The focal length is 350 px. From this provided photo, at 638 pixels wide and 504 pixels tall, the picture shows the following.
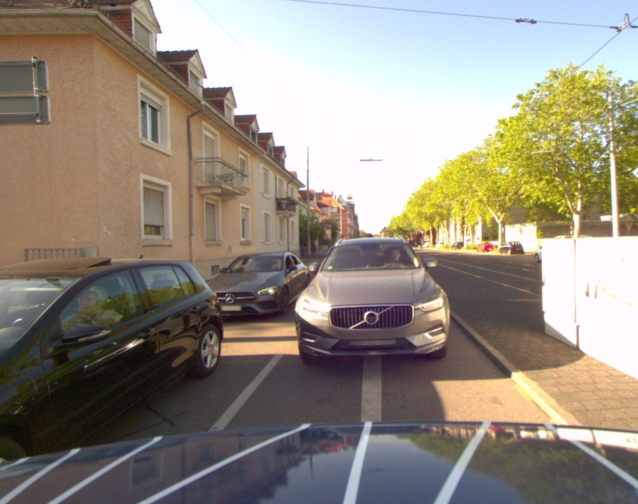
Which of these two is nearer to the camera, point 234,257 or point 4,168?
point 4,168

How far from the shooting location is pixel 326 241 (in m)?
57.0

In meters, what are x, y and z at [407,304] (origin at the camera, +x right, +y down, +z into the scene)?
(1.04, 0.60, 3.91)

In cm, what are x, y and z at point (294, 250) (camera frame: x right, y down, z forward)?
(-198, -15, 3302)

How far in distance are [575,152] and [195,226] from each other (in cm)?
3217

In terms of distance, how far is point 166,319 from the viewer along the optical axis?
13.0 feet

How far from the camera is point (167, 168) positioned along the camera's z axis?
1343cm

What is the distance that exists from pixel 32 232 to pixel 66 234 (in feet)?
3.00

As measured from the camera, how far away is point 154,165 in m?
12.6

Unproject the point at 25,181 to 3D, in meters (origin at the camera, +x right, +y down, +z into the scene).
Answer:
(-7.57, -1.88, 10.44)

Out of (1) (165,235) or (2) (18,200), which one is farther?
(1) (165,235)

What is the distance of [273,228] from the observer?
1025 inches

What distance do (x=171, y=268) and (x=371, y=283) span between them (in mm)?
10362

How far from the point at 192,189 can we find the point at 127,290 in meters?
12.4

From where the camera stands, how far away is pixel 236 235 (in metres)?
19.6

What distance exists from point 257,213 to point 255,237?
1.61m

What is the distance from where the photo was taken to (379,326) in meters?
3.74

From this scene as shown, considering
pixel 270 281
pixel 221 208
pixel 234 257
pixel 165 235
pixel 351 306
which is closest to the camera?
pixel 351 306

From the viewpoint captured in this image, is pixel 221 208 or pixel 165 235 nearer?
pixel 165 235

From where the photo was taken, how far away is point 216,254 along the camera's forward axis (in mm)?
17252

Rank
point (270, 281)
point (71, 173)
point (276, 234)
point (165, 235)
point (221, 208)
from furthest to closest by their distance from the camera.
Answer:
point (276, 234) > point (221, 208) > point (165, 235) > point (71, 173) > point (270, 281)

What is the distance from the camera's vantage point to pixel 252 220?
869 inches

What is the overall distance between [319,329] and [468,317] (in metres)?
4.31
